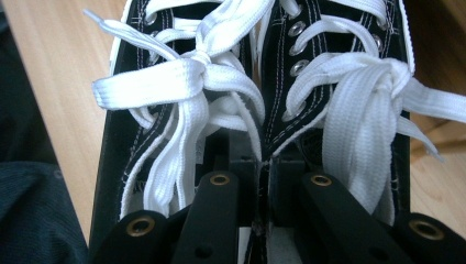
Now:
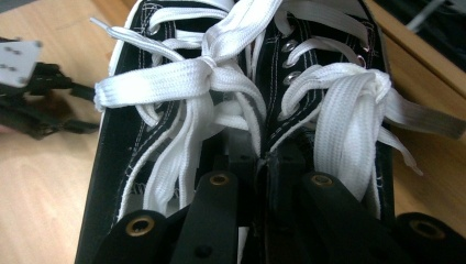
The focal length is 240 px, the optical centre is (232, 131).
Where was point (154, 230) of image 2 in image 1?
on the gripper
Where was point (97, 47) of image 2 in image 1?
out of view
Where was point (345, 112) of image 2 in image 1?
moved
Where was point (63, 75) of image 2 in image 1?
out of view
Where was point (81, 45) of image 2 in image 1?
out of view
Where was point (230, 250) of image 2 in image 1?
on the gripper
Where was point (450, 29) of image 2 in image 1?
out of view
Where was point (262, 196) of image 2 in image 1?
moved
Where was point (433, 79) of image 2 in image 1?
out of view
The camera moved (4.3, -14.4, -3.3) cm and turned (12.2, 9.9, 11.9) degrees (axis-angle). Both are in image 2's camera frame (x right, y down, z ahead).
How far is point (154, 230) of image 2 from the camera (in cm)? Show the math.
In image 1: it moves with the camera, so can't triangulate
Estimated depth ≈ 5.6 cm
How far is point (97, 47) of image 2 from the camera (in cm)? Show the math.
In image 1: out of view, so can't triangulate
Estimated depth ≈ 41.0 cm
